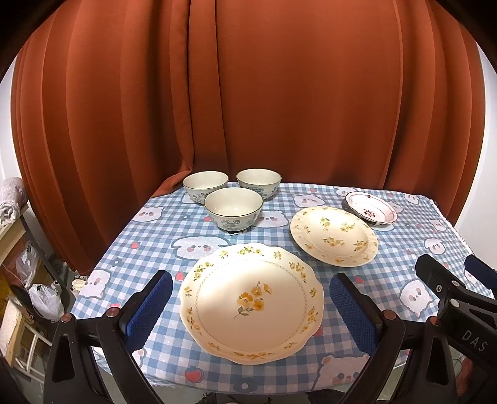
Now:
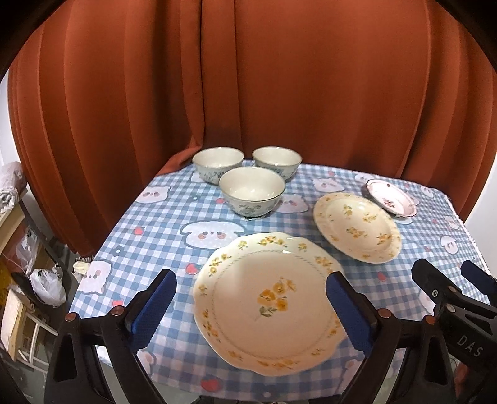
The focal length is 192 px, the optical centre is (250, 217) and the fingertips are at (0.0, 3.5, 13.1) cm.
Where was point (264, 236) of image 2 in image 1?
[243, 247]
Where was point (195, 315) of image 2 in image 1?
[181, 313]
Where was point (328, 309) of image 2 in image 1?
[302, 309]
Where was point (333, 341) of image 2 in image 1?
[304, 336]
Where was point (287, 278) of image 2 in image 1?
[263, 283]
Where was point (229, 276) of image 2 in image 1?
[211, 281]
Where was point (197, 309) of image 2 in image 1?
[183, 307]
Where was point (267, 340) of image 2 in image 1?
[244, 335]
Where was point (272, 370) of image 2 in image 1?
[246, 360]
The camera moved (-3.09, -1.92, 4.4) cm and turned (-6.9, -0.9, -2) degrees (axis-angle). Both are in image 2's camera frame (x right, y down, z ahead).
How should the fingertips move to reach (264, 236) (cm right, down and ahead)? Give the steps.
In image 1: (243, 247)
Lens distortion: small
Without the rotation = (243, 247) rotated by (6.9, 0.9, 2) degrees = (245, 223)
Shift in x = 245 - 264 = -19 px
Pixels from centre = 245 - 250 = -5 px
Depth = (focal length · move right - pixels from centre · move ahead) / shift = (192 · (-3.09) - (-5) · 4.4) / (-19) = (-593.28 - (-22)) / (-19) = -571.28 / (-19) = 30.1 cm
Right of the camera = (x - centre x) · depth / focal length = (264 - 250) · 30.1 / 192 = 2.2 cm
Down from the camera = (y - centre y) · depth / focal length = (236 - 217) · 30.1 / 192 = 3.0 cm
From the fingertips = (right, down, depth) - fingertips = (2.2, 3.0, 30.1) - (0.0, 3.5, 13.1) = (2.2, -0.5, 17.0) cm
Is that point where the fingertips would close? no
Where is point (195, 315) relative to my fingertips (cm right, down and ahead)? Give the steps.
In image 1: (181, 313)
Lens distortion: large, but it has little effect on this depth
Without the rotation = (181, 313) rotated by (6.9, 0.9, 2) degrees = (185, 283)
Shift in y = 283 - 315 = -32 px
Pixels from centre = 283 - 217 = 66 px
Depth = (focal length · move down - pixels from centre · move ahead) / shift = (192 · (-1.92) - 66 · 4.4) / (-32) = (-368.64 - 290.4) / (-32) = -659.04 / (-32) = 20.6 cm
Right of the camera ≈ -6.7 cm
Down from the camera ≈ 12.1 cm
From the fingertips = (right, down, depth) - fingertips = (-6.7, 12.1, 20.6) - (0.0, 3.5, 13.1) = (-6.7, 8.6, 7.5) cm
Is that point where the fingertips would close? no
